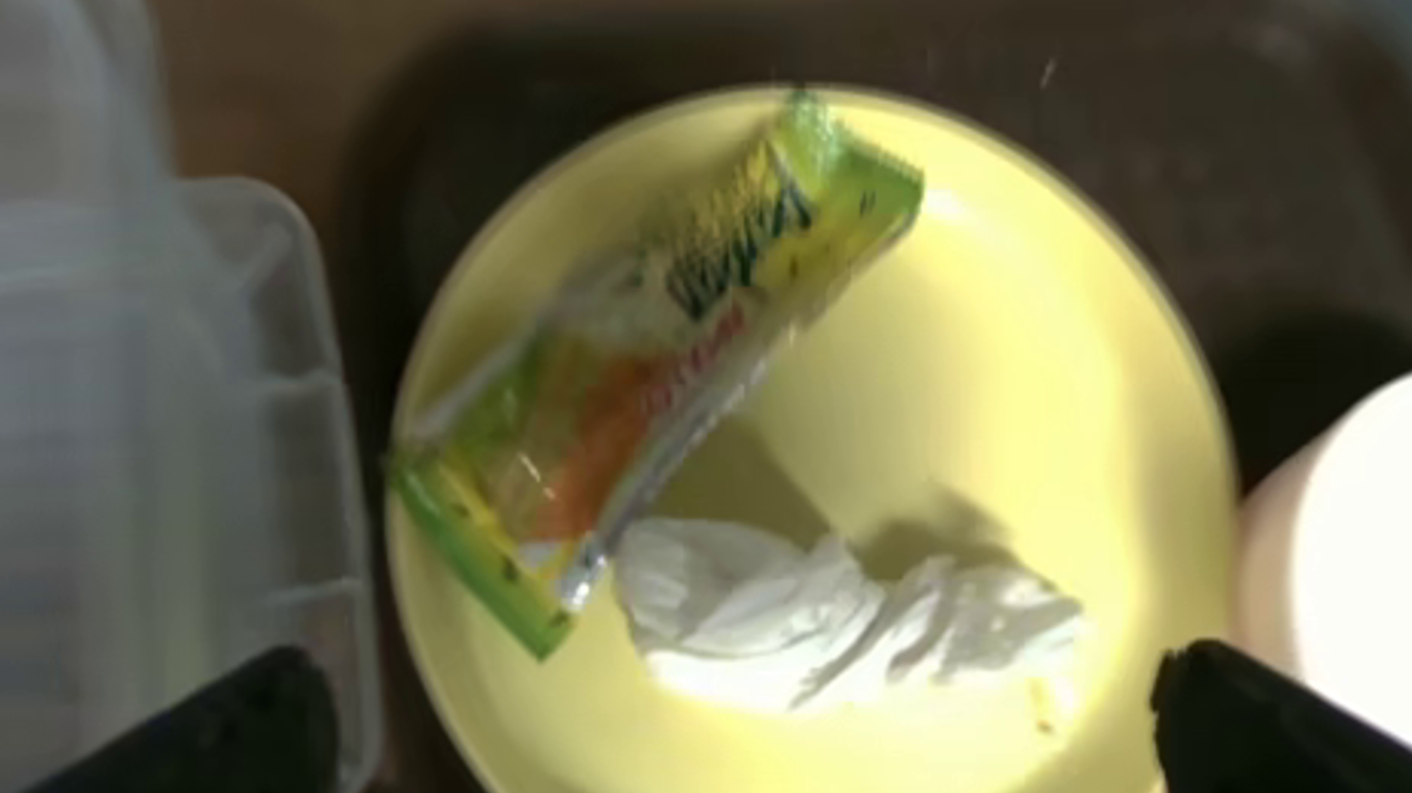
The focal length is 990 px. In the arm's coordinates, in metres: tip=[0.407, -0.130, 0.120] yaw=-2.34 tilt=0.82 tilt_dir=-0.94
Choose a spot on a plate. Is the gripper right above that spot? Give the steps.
Plate: pixel (980, 419)
Spot straight below the gripper: (626, 703)
Error right in the picture ~ 0.086 m
Error up in the picture ~ 0.068 m
Picture right, in the arm's axes = (cos(yaw), sin(yaw)) = (cos(-2.34), sin(-2.34)) = (-0.696, -0.718)
Picture up, in the arm's axes = (-sin(yaw), cos(yaw)) = (0.718, -0.696)
Move = error right * picture right + error up * picture up = 0.086 * (-0.696, -0.718) + 0.068 * (0.718, -0.696) = (-0.011, -0.109) m
New position = tip + move = (0.407, -0.130) + (-0.011, -0.109) = (0.396, -0.239) m
Length of the move = sqrt((-0.011)**2 + (-0.109)**2) = 0.110 m
Lined up (within 0.02 m)? 0.110 >= 0.02, so no
